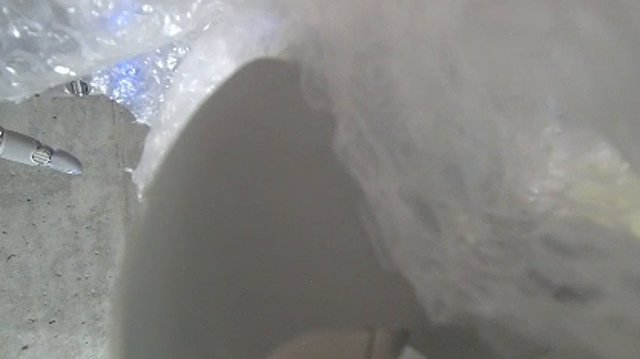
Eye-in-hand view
From where the picture was taken, the point at column 22, row 187 is about 738 mm away.
Straight-line distance, the point at column 22, row 187 to the point at column 79, row 275: 215 mm.
Seen from the camera, the point at column 20, row 312 lies at a depth of 741 mm.
